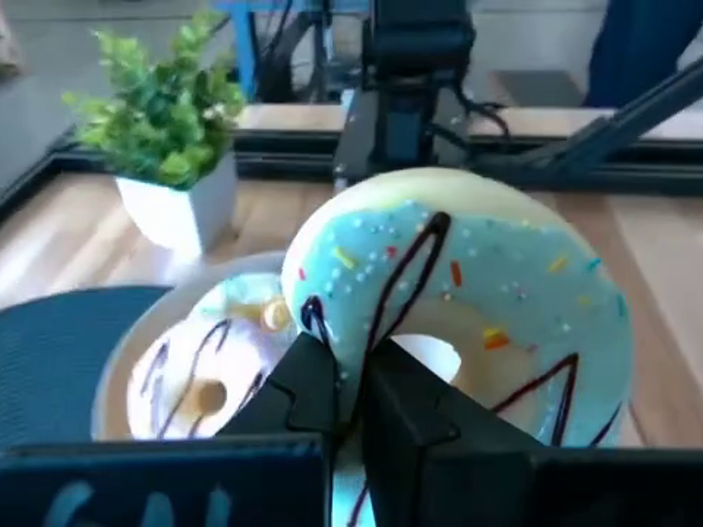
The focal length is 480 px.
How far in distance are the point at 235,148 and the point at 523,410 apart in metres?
0.458

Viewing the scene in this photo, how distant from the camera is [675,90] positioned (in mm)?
399

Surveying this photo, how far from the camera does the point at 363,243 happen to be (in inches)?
3.61

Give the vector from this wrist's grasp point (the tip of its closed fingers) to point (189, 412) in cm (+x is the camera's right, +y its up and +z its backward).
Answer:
(-8.1, -5.3, -11.6)

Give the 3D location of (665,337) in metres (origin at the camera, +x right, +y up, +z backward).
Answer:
(0.202, -0.048, -0.321)

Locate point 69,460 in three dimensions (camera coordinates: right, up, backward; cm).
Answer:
(-2.0, -1.4, -3.2)

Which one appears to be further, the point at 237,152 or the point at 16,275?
the point at 237,152

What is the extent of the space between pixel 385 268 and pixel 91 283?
343 millimetres

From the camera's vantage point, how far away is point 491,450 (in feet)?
0.192

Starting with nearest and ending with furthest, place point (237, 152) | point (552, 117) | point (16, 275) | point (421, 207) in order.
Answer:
point (421, 207), point (16, 275), point (237, 152), point (552, 117)

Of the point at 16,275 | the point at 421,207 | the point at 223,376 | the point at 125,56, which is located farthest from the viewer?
the point at 16,275

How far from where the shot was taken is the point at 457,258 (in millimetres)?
93

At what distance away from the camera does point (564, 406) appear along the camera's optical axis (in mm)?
105

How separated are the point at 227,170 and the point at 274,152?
0.131 metres

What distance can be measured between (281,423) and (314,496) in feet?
0.089

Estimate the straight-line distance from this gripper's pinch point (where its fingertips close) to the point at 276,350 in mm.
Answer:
133

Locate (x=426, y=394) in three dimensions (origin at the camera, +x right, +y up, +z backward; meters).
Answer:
(0.011, -0.020, -0.073)

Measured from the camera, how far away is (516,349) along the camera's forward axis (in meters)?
0.103

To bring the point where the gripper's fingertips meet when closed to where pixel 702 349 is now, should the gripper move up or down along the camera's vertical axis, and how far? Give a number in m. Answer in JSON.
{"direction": "down", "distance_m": 0.034}

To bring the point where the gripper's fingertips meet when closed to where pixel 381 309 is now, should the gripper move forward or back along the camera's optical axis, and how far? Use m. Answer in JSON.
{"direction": "back", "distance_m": 0.018}

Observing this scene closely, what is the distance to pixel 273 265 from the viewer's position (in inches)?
12.75

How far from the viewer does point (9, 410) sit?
0.269m

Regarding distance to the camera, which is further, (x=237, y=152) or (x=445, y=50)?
(x=237, y=152)

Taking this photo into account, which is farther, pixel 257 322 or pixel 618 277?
pixel 618 277

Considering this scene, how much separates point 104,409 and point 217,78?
223 mm

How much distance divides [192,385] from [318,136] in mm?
345

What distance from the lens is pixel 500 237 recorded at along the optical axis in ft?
0.306
